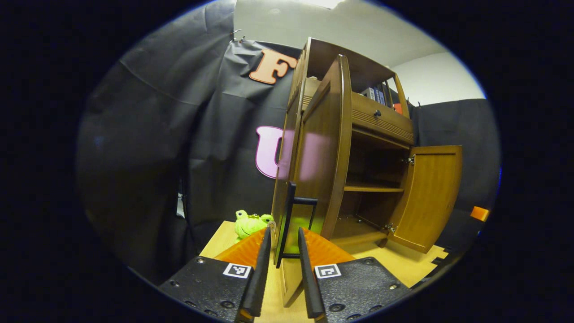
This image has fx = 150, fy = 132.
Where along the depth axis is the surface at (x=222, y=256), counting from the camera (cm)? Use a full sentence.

The distance from the camera to the surface at (x=222, y=256) is 7.1 cm.

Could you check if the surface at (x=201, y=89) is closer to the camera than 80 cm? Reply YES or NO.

YES.

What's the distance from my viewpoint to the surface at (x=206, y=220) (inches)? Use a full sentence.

In camera coordinates, the surface at (x=206, y=220) has a depth of 20.2 in.

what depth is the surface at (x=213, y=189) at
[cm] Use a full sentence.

The range from the camera to the surface at (x=213, y=189) is 53.5 cm.

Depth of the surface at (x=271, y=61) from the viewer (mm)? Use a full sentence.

The distance between the lens and the surface at (x=271, y=61) is 579 mm.

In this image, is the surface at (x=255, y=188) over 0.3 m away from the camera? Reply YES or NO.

YES.

